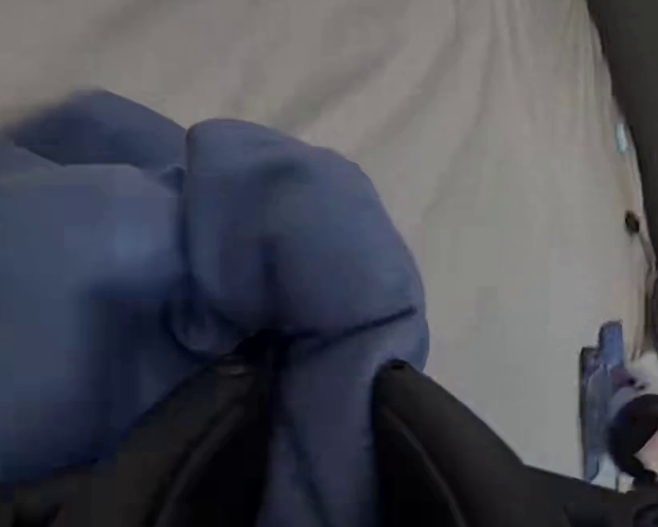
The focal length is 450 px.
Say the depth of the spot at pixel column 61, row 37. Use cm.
13.3 centimeters.

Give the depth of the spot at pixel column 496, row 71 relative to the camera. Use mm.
376 millimeters.

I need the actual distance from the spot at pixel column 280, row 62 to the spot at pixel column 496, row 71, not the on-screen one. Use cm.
26.3 centimeters.

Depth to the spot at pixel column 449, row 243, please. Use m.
0.280 meters.

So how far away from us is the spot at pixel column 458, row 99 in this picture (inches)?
12.4 inches.

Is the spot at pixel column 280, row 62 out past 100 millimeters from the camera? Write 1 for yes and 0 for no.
1

